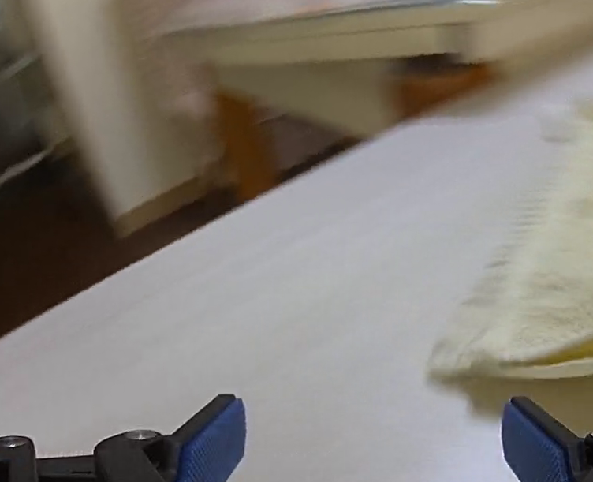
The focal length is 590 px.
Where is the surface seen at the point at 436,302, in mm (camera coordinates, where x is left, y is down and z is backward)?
(-70, 31, -292)

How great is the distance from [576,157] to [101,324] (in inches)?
12.95

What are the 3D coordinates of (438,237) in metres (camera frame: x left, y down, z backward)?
(-0.083, -0.003, -0.342)

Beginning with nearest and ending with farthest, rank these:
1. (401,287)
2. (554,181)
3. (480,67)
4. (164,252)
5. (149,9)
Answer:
(401,287), (554,181), (164,252), (480,67), (149,9)

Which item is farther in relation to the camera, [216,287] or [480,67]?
[480,67]

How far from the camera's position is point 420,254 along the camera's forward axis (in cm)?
33.2

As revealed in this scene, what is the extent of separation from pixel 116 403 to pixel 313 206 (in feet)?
0.645

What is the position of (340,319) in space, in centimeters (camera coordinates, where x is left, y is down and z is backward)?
(-2.2, 4.0, -30.2)

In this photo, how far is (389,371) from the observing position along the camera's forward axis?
0.260 meters

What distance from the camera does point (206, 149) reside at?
5.906ft

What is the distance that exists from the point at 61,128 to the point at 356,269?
2837 mm

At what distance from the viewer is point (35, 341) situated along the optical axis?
1.204ft

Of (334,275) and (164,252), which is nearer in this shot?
(334,275)

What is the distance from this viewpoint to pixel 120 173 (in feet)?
6.313

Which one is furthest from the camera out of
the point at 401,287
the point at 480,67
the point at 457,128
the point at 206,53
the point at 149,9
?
the point at 149,9

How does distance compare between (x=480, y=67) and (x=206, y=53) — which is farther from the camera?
(x=206, y=53)

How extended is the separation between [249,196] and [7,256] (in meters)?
1.455

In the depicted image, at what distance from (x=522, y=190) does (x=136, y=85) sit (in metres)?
1.673

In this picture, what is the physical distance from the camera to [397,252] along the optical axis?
1.109 feet

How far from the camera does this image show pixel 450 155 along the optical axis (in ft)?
1.411

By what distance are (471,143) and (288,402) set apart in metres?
0.269

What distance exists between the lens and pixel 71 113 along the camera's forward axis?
71.50 inches

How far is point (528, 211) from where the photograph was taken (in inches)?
13.13
